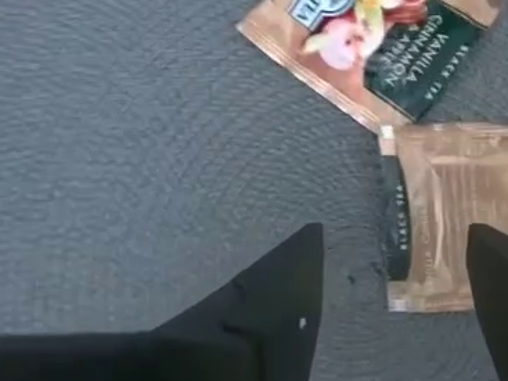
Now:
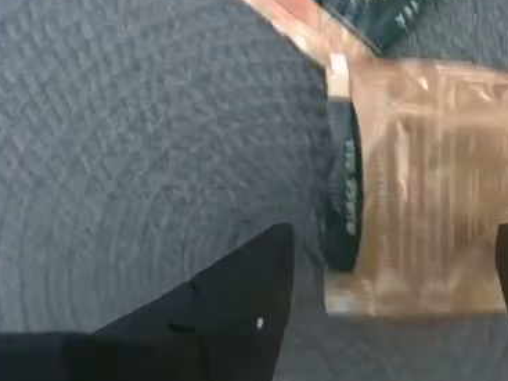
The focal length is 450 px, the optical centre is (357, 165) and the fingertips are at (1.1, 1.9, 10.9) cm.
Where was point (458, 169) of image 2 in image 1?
[479, 200]
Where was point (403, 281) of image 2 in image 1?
[445, 285]
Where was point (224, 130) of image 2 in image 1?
[311, 184]
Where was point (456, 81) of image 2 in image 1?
[472, 137]
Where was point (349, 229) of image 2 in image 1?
[402, 248]
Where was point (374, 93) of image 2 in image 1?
[413, 150]
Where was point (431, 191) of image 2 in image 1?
[460, 217]
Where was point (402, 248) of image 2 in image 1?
[442, 260]
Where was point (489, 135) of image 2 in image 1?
[499, 174]
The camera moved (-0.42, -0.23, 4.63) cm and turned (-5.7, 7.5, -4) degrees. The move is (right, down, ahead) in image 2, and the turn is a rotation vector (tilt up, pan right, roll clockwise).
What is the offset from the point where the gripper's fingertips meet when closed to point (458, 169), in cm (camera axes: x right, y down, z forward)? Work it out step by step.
Same point in image 1: (479, 200)
Lens distortion: small
Corrected for the turn = (479, 200) rotated by (5.7, -7.5, 4) degrees = (416, 161)
Parallax in x = 416 - 458 = -42 px
Pixels from centre = 416 - 357 = 59 px
Depth = (focal length * move right - pixels from centre * move ahead) / parallax = (450 * (-0.42) - 59 * 4.63) / (-42) = (-189 - 273.17) / (-42) = -462.17 / (-42) = 11.0 cm
Right of the camera = (x - centre x) * depth / focal length = (458 - 357) * 11.0 / 450 = 2.5 cm
Down from the camera = (y - centre y) * depth / focal length = (169 - 165) * 11.0 / 450 = 0.1 cm
Offset = (right, down, depth) - fingertips = (2.5, 0.1, 11.0) - (1.1, 1.9, 10.9) = (1.4, -1.8, 0.1) cm
Would the fingertips close on that exact spot? maybe
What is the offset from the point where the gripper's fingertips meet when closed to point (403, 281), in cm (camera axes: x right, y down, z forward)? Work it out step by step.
Same point in image 1: (445, 285)
Lens distortion: small
Corrected for the turn = (445, 285) rotated by (5.7, -7.5, 4) degrees = (377, 240)
Parallax in y = 240 - 281 = -41 px
Pixels from centre = 240 - 165 = 75 px
Depth = (focal length * move down - pixels from centre * move ahead) / parallax = (450 * (-0.23) - 75 * 4.63) / (-41) = (-103.5 - 347.25) / (-41) = -450.75 / (-41) = 11.0 cm
Right of the camera = (x - centre x) * depth / focal length = (403 - 357) * 11.0 / 450 = 1.1 cm
Down from the camera = (y - centre y) * depth / focal length = (281 - 165) * 11.0 / 450 = 2.8 cm
Offset = (right, down, depth) - fingertips = (1.1, 2.8, 11.0) - (1.1, 1.9, 10.9) = (0.0, 0.9, 0.1) cm
Would the fingertips close on that exact spot? yes
